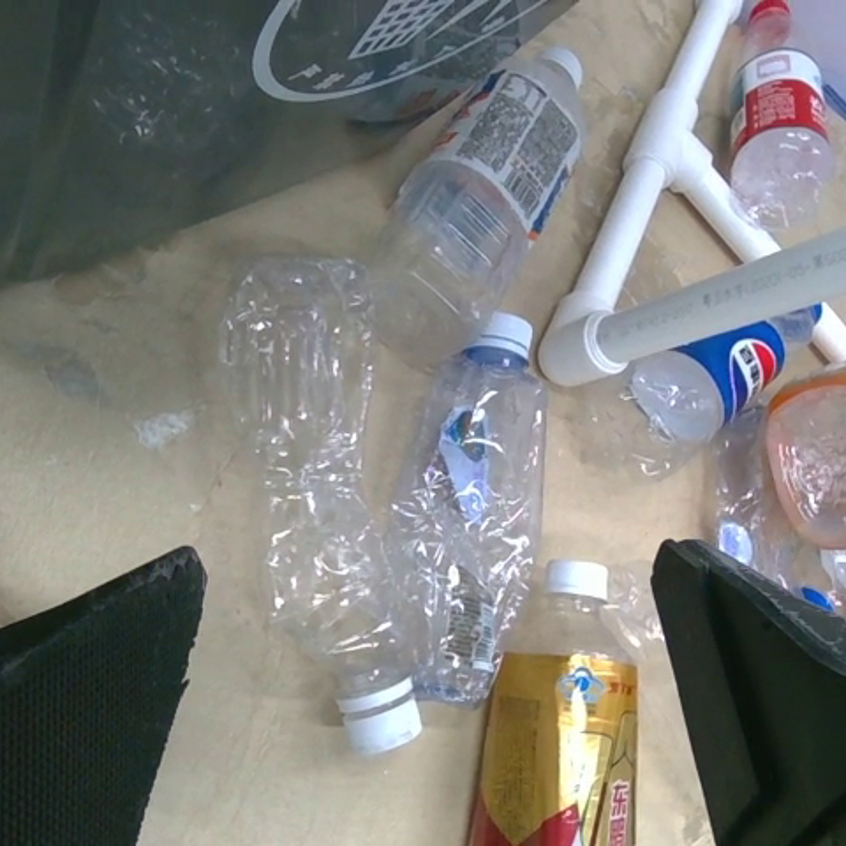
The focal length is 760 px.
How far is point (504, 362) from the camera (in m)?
0.36
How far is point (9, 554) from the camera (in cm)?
26.5
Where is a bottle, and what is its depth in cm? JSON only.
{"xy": [556, 794], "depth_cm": 31.2}
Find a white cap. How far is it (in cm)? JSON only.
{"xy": [571, 577], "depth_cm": 35.8}
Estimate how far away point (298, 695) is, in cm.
31.5
